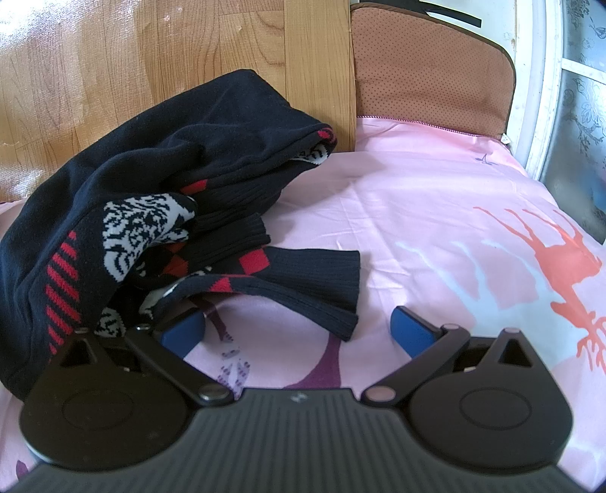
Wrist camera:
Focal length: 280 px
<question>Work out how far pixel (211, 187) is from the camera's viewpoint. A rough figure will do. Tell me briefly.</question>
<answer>The distance between the lens and pixel (211, 187) is 8 inches.</answer>
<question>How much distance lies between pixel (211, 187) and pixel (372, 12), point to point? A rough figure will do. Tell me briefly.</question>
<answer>The straight-line distance between pixel (211, 187) and pixel (372, 12) is 14 inches.</answer>
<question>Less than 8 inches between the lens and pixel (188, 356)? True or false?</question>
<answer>true</answer>
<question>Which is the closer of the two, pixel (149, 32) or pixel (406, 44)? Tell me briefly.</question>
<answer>Of the two, pixel (149, 32) and pixel (406, 44), the one nearest the camera is pixel (149, 32).</answer>
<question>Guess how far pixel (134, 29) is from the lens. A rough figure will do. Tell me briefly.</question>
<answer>From where the picture was taken, pixel (134, 29) is about 11 inches away.</answer>
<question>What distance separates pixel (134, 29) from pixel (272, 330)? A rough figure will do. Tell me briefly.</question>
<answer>Measured point to point, pixel (134, 29) and pixel (272, 330) are 17 inches apart.</answer>
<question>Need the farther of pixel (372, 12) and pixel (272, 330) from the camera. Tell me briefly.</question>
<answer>Measured from the camera, the farther of pixel (372, 12) and pixel (272, 330) is pixel (372, 12).</answer>
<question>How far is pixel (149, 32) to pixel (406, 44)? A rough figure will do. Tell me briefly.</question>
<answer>Pixel (406, 44) lies at a distance from pixel (149, 32) of about 15 inches.</answer>
